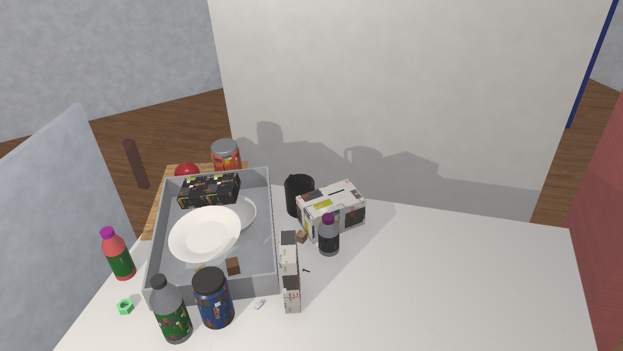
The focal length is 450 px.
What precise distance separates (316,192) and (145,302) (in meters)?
0.495

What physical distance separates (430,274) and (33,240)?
3.627 ft

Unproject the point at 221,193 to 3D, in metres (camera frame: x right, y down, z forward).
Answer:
(-0.239, 0.049, 1.181)

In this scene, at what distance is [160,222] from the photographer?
3.866 ft

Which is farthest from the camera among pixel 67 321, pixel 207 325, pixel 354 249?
pixel 67 321

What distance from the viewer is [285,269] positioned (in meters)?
0.911

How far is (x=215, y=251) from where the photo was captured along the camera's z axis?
3.558 ft

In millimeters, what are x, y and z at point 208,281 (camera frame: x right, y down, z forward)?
(-211, 217, 917)

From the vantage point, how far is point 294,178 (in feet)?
4.108

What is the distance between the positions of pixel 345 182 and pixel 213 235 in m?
0.377

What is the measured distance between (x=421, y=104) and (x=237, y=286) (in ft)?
2.724

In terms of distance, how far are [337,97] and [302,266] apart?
25.19 inches

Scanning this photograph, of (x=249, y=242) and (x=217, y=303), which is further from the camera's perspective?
(x=249, y=242)

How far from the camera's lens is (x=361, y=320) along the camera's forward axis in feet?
3.236

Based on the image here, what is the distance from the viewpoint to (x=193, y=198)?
3.920 feet

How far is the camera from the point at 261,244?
45.99 inches

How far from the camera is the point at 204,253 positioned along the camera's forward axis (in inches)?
42.82

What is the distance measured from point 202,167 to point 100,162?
0.365 metres

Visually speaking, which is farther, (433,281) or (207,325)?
(433,281)

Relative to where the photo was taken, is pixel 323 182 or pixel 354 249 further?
pixel 323 182

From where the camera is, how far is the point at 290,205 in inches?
48.12

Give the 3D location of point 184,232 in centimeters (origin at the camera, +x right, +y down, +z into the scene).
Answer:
(-32.4, 14.6, 113.8)

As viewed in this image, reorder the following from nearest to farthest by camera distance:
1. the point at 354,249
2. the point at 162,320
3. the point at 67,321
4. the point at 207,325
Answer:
the point at 162,320 < the point at 207,325 < the point at 354,249 < the point at 67,321
